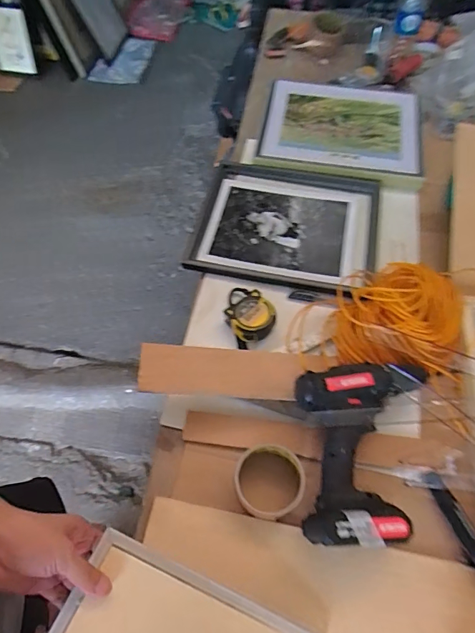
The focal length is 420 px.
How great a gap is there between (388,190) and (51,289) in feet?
4.41

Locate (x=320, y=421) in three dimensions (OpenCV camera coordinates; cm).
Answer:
(10.3, 13.0, 51.2)

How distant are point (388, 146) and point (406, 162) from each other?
0.06 m

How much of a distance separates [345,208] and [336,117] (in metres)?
0.24

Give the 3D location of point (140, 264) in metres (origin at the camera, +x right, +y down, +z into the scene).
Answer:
(-0.394, -0.211, 1.692)

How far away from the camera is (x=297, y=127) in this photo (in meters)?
0.88

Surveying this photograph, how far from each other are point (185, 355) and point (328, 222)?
385 mm

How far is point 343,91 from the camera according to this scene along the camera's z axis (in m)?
0.92

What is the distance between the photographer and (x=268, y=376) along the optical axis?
549 millimetres

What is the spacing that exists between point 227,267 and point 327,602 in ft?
1.59

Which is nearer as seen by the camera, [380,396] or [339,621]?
[339,621]

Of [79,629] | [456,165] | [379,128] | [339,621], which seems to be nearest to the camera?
[79,629]

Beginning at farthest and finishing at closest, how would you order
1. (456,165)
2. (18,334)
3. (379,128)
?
(18,334), (379,128), (456,165)

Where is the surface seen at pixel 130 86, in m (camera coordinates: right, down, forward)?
(-0.614, -1.320, 2.388)

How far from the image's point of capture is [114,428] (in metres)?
1.36

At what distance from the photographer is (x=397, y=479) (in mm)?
541

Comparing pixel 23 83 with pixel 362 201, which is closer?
pixel 362 201

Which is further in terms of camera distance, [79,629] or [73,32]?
[73,32]

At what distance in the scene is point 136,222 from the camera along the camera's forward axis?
5.808 ft

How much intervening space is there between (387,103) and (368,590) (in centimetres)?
88.5

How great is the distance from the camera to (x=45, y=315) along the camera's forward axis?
158.0cm

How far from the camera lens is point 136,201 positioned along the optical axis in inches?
73.45

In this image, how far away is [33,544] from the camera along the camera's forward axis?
0.37 metres
